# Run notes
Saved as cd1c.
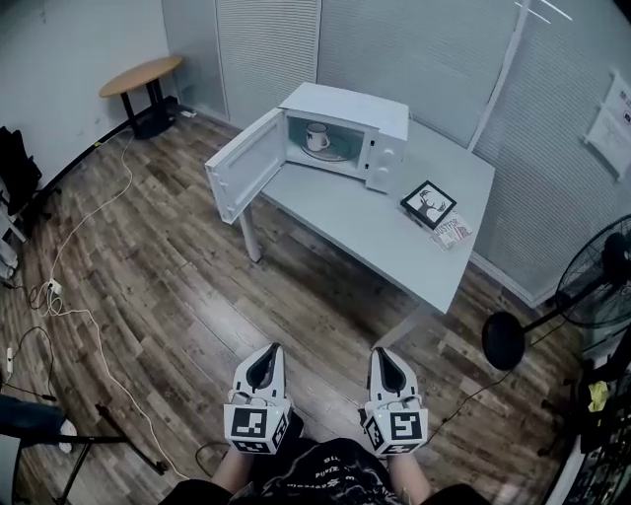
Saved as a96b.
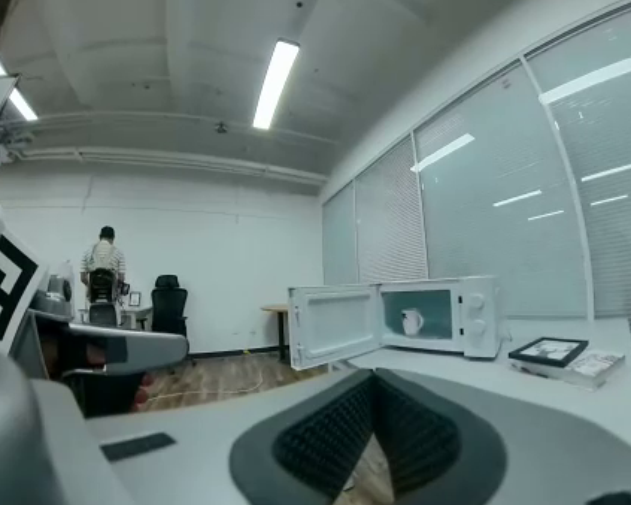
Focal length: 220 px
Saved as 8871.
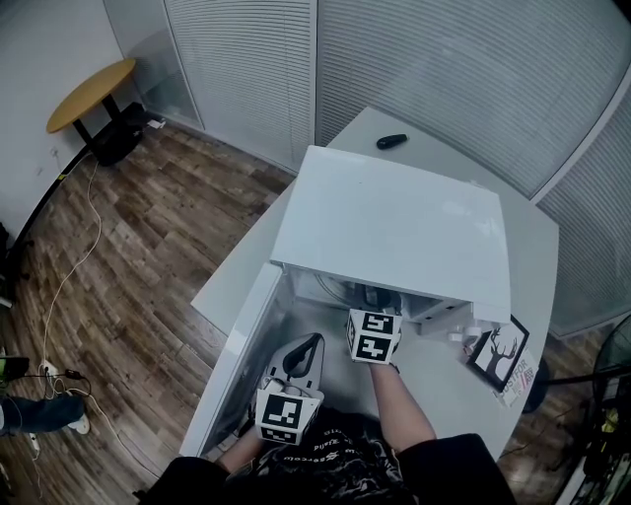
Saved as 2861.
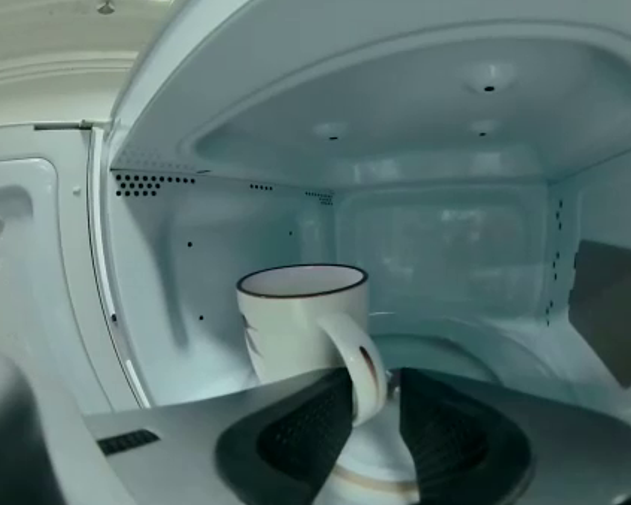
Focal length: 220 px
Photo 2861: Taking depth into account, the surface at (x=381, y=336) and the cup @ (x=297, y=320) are seventeen centimetres apart.
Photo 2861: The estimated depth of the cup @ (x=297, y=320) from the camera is ten centimetres.
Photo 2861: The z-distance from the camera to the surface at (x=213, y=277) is twenty centimetres.
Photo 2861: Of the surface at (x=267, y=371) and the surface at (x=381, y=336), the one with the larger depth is the surface at (x=381, y=336).
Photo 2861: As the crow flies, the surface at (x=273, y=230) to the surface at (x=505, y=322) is twenty-nine centimetres.
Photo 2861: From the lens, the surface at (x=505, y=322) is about nineteen centimetres away.
